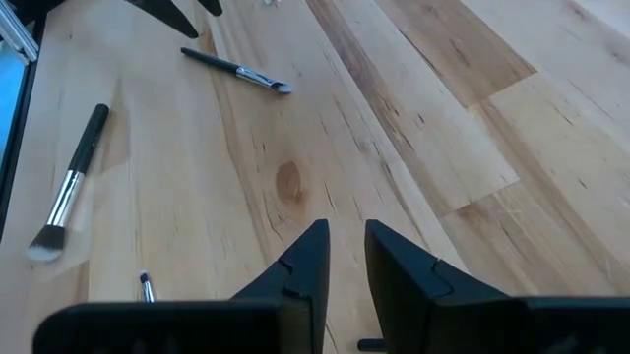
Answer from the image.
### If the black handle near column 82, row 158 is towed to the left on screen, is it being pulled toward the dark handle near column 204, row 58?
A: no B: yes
A

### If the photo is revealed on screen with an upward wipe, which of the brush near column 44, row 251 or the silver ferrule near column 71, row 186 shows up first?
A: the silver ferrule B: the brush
B

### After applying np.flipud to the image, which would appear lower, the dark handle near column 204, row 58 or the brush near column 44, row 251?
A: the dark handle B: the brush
A

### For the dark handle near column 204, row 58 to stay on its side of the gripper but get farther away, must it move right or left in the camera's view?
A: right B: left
B

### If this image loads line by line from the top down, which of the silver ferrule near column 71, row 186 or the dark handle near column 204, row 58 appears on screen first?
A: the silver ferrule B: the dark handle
B

